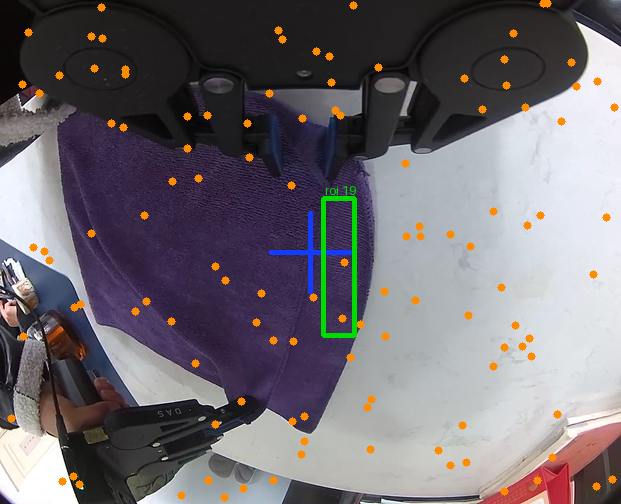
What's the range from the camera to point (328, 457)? 29.1 cm.
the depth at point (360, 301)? 17.2 cm.
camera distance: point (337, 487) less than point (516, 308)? No.
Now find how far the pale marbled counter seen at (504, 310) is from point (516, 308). 0.9 cm.
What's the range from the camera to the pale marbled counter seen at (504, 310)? 14.6 cm.
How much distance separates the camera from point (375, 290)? 16.7 cm.
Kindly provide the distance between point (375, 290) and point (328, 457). 27.6 cm.
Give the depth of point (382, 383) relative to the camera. 20.0 cm.
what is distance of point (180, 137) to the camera 8.4 cm.
